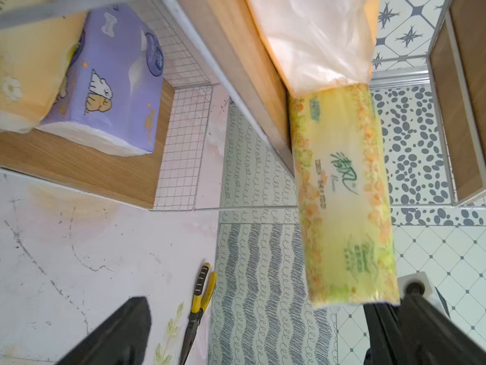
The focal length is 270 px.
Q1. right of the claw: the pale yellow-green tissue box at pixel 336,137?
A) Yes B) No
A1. A

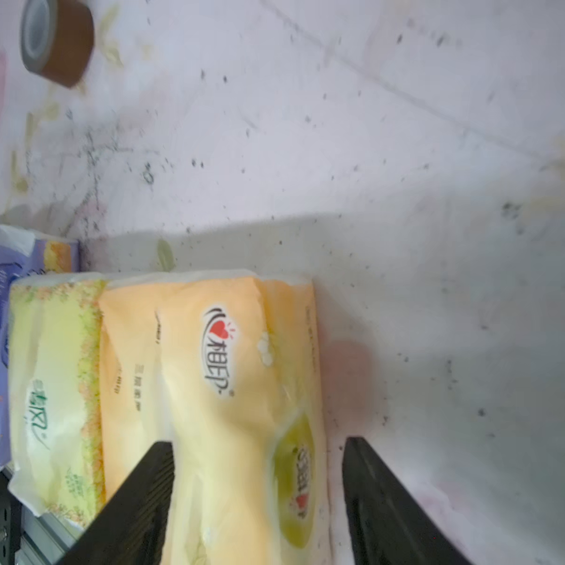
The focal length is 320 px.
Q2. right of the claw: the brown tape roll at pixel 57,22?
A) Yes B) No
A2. B

